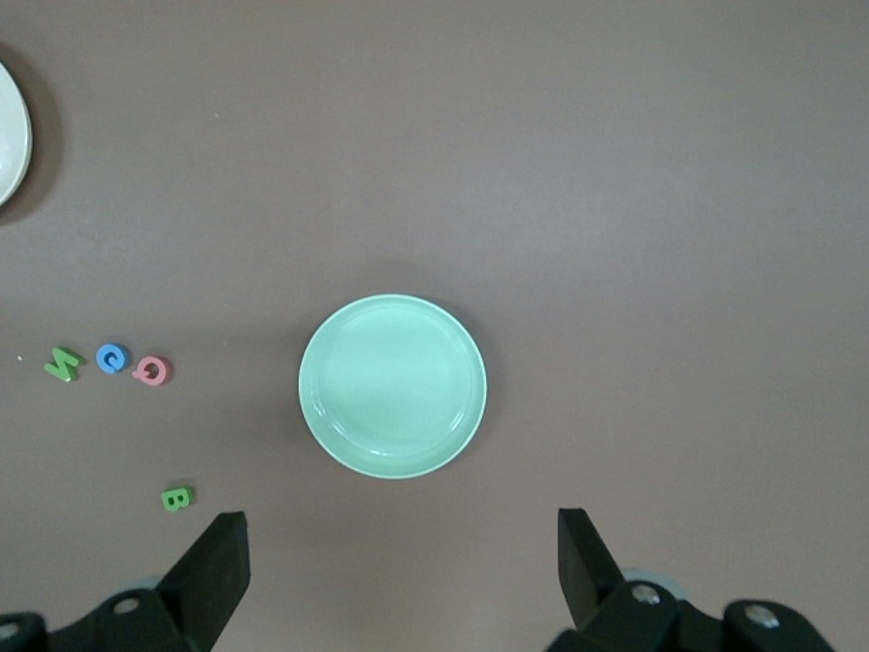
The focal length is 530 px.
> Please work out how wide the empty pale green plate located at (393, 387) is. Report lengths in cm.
Approximately 19.8 centimetres
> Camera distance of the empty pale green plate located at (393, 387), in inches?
Approximately 22.7 inches
